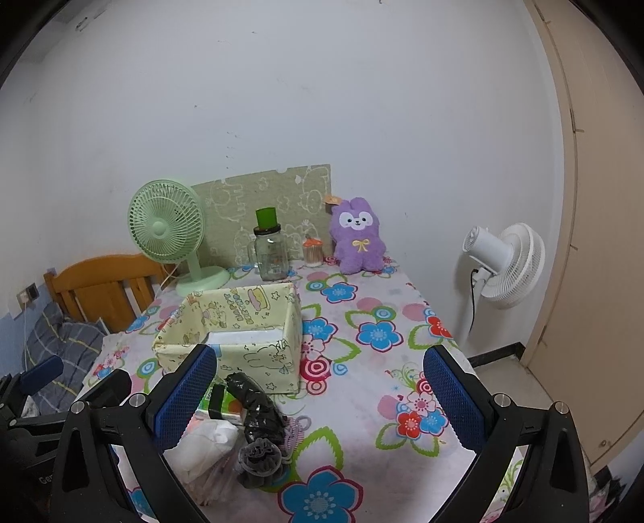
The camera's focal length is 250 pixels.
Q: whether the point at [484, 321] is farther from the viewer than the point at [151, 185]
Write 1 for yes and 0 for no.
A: 1
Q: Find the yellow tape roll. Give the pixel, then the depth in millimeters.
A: This photo doesn't show any yellow tape roll.
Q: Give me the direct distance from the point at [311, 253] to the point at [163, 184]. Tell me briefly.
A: About 432 mm, straight-line.
